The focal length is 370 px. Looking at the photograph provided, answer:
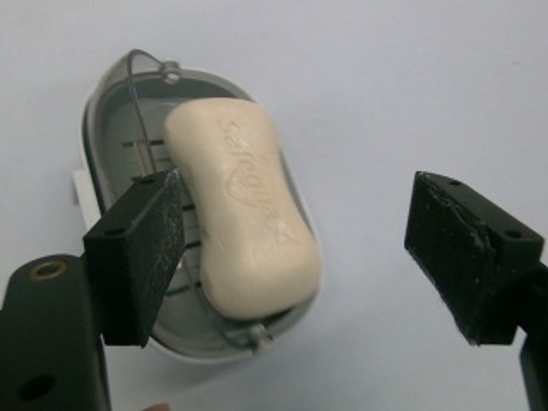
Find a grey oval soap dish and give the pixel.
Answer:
[110,112]

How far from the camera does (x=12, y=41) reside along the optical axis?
7.95 inches

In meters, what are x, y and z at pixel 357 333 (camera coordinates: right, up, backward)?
(0.042, -0.065, -0.189)

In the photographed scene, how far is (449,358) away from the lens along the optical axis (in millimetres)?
193

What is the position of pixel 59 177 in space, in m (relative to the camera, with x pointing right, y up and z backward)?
(-0.109, 0.014, -0.186)

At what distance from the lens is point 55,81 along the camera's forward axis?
7.86 inches

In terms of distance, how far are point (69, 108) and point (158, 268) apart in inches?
5.90

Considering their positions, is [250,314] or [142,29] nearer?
[250,314]

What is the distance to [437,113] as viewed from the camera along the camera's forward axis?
0.768 feet

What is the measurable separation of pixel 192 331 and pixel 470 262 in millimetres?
102

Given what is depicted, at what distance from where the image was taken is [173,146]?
153mm

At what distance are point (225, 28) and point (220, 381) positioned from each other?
197 millimetres

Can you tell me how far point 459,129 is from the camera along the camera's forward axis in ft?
0.767

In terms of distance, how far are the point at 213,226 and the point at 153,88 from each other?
77 mm

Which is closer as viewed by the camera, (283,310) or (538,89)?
(283,310)

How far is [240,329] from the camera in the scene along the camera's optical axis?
14.0 cm

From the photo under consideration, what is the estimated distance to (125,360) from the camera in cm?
16.8

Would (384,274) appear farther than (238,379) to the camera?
Yes
